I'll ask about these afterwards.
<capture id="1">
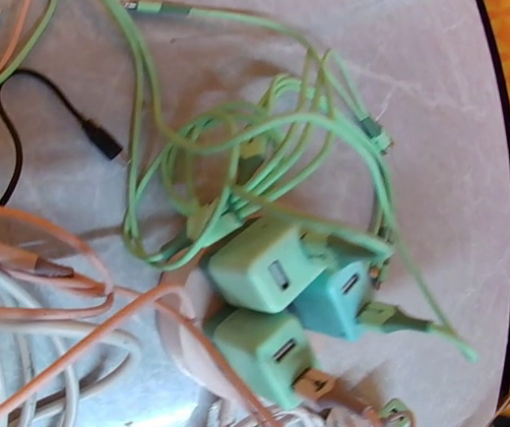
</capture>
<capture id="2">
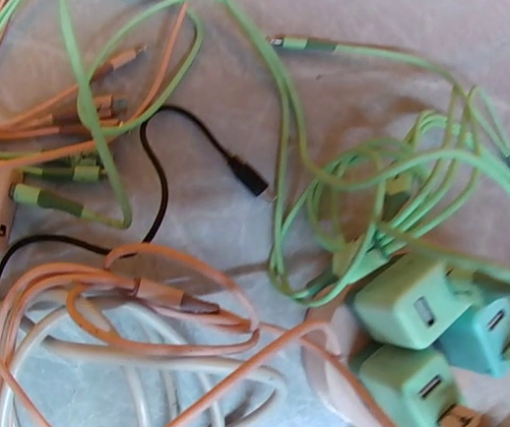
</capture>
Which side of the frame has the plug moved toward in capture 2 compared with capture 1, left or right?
Right.
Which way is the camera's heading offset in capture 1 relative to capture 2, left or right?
Right.
